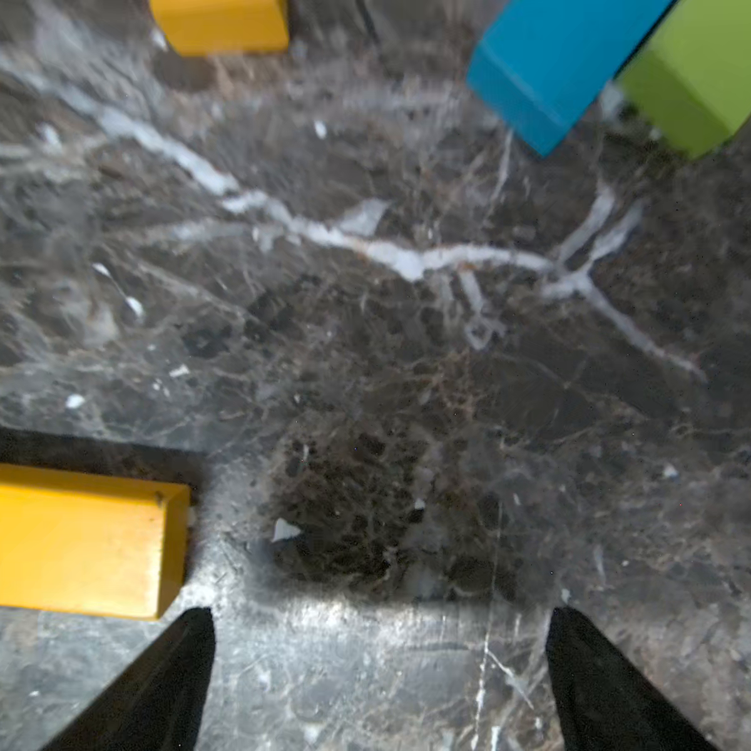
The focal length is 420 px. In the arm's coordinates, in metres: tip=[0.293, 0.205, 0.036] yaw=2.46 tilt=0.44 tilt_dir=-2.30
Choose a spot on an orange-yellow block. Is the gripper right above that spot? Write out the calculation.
Orange-yellow block: pixel (22, 536)
Where the gripper would land: (377, 572)
Gap right in the picture ~ -0.086 m
Gap up in the picture ~ 0.016 m
Picture right, in the arm's axes = (cos(yaw), sin(yaw)) = (cos(2.46), sin(2.46)) = (-0.777, 0.630)
Picture up, in the arm's axes = (-sin(yaw), cos(yaw)) = (-0.630, -0.777)
Move = gap right * picture right + gap up * picture up = -0.086 * (-0.777, 0.630) + 0.016 * (-0.630, -0.777) = (0.057, -0.067) m
Goal = tip + move = (0.293, 0.205) + (0.057, -0.067) = (0.350, 0.138) m
Length of the move = sqrt(0.057**2 + (-0.067)**2) = 0.088 m
Lined up (within 0.02 m)? 0.088 >= 0.02, so no
